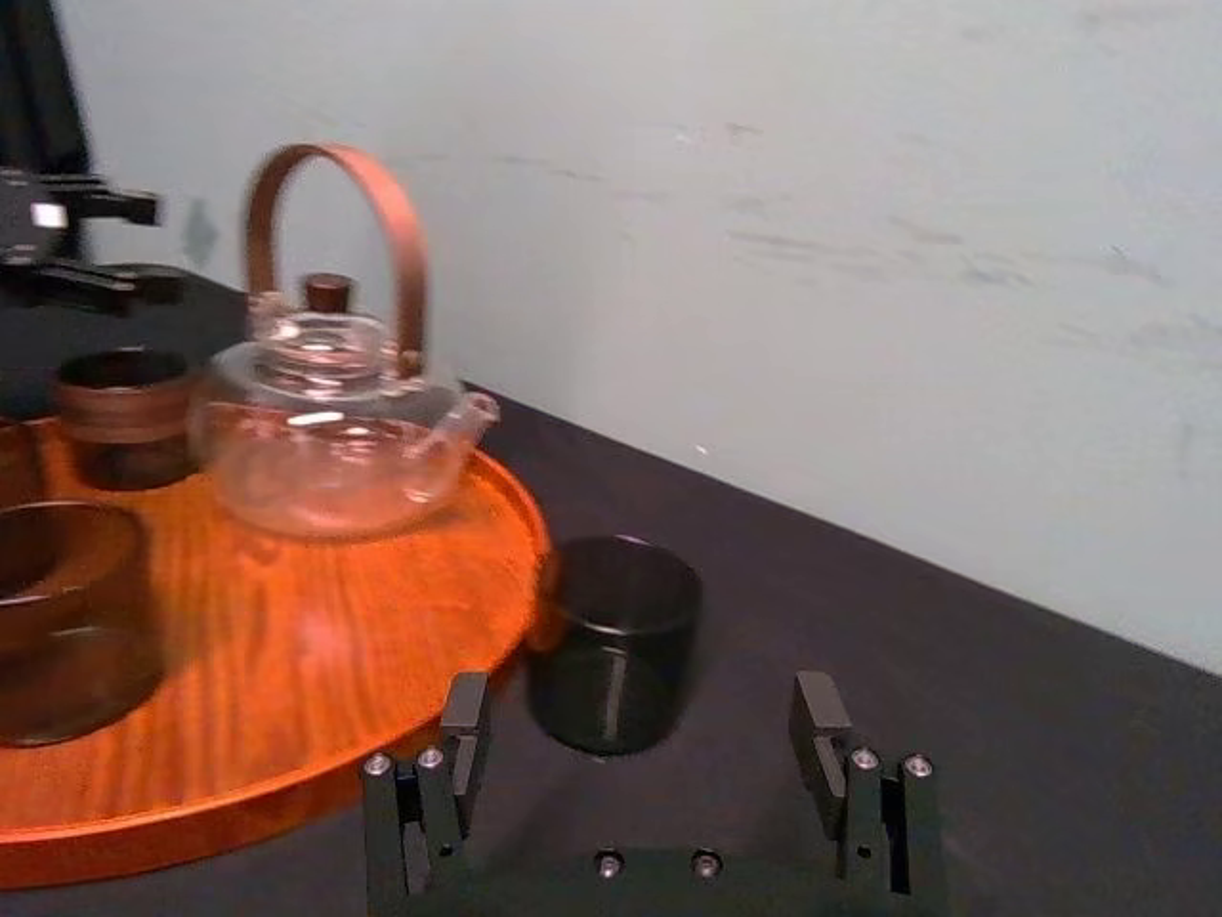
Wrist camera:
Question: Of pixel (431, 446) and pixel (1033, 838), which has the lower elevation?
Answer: pixel (1033, 838)

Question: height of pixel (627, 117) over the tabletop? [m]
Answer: 0.215 m

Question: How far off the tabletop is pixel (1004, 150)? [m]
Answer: 0.224 m

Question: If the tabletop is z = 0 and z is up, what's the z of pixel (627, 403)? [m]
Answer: 0.025 m

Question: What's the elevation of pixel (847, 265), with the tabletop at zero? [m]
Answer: 0.153 m

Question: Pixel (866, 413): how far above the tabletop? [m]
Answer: 0.070 m

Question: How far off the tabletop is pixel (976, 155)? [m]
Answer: 0.220 m

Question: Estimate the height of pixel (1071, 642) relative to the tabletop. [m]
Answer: 0.000 m

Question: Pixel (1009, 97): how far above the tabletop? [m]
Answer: 0.248 m

